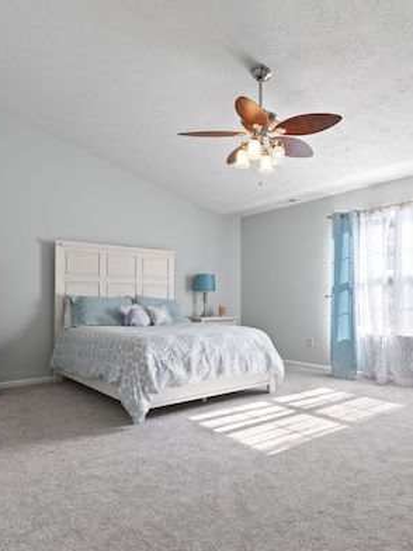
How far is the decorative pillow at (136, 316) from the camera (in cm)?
456.4
